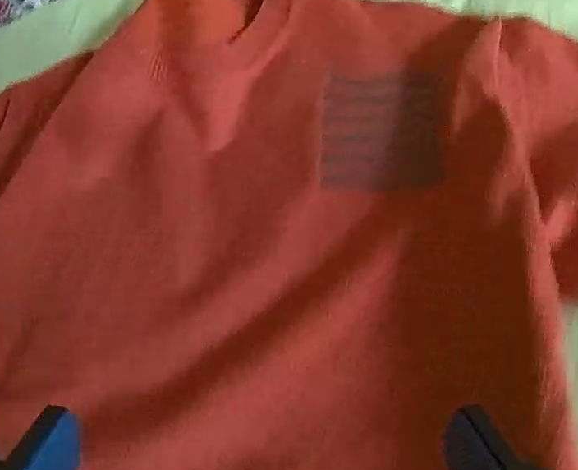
What is the depth value of the spot at (405, 177) in inches? Number only.
8.9
distance camera the spot at (183, 65)
(Unit: inches) Number only.
12.0
The spot at (364, 417) and the spot at (136, 42): which is further from the camera?
spot at (136, 42)
Which is closer to where the photo was taken from, the spot at (250, 375) or the spot at (566, 367)?
spot at (566, 367)
